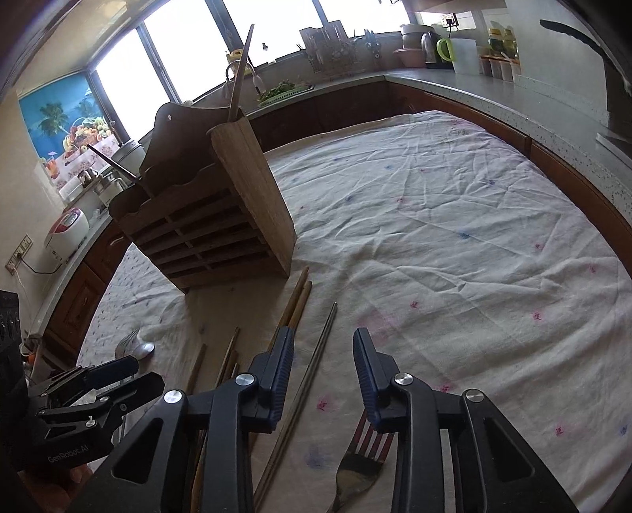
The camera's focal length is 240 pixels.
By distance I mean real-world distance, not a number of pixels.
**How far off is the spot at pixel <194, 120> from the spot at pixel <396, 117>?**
0.391 meters.

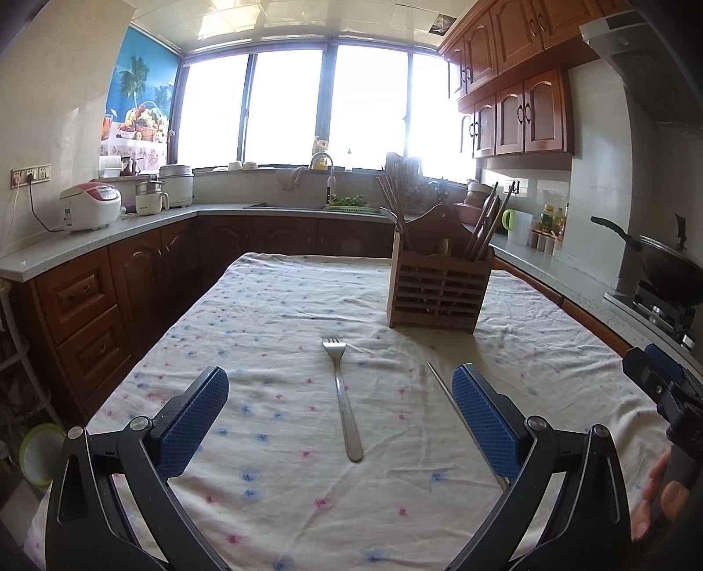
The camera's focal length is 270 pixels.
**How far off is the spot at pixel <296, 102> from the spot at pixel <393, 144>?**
0.854 meters.

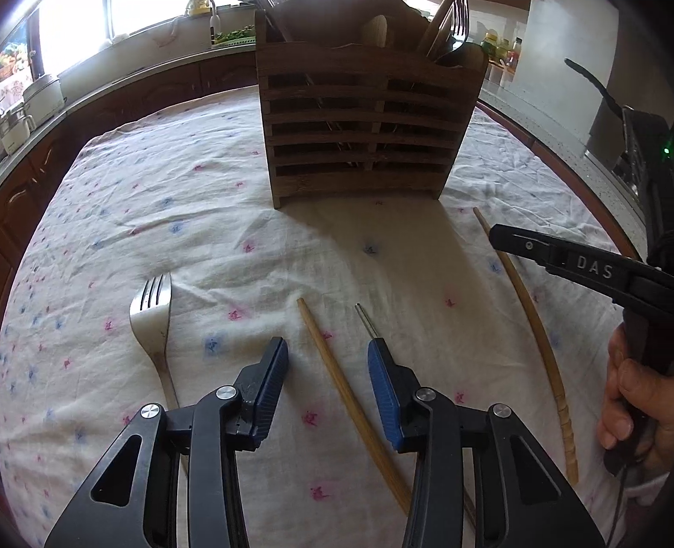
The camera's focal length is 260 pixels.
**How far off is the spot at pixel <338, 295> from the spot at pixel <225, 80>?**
1.165 meters.

